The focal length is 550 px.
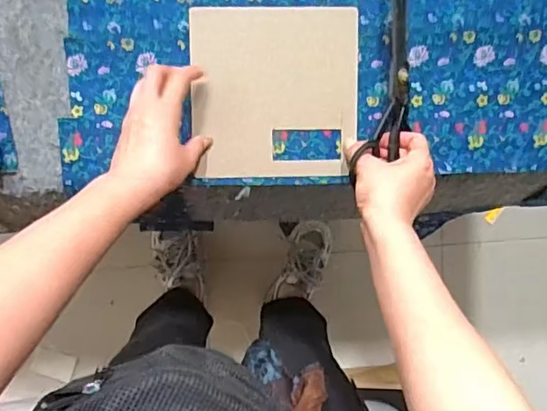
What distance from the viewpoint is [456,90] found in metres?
0.614

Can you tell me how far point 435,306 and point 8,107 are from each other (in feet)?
1.559

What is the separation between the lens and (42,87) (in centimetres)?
58.6

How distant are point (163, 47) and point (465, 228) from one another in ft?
3.441

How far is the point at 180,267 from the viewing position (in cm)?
122.5

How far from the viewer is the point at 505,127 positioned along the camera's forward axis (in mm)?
620

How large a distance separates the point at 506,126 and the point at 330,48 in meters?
0.216

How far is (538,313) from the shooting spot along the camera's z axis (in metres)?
1.453

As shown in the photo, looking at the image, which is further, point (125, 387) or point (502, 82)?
point (502, 82)

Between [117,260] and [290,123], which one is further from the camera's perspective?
[117,260]

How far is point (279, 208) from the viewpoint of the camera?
4.258ft

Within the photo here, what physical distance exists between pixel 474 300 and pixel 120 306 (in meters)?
0.912

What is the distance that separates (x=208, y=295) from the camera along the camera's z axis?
1.336 metres

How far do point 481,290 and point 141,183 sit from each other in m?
1.188

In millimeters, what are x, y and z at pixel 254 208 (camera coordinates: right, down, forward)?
(-45, 7, 1288)

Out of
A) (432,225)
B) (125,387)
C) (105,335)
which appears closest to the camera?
(125,387)

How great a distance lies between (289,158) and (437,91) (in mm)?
180

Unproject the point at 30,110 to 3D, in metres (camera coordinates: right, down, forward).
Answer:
(-0.260, -0.102, 0.587)

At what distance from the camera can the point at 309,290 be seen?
4.170ft

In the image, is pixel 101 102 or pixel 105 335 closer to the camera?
pixel 101 102

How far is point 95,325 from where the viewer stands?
53.27 inches

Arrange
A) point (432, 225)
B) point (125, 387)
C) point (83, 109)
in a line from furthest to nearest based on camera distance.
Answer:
point (432, 225)
point (83, 109)
point (125, 387)

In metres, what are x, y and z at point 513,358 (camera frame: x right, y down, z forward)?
(0.630, 0.403, 1.451)
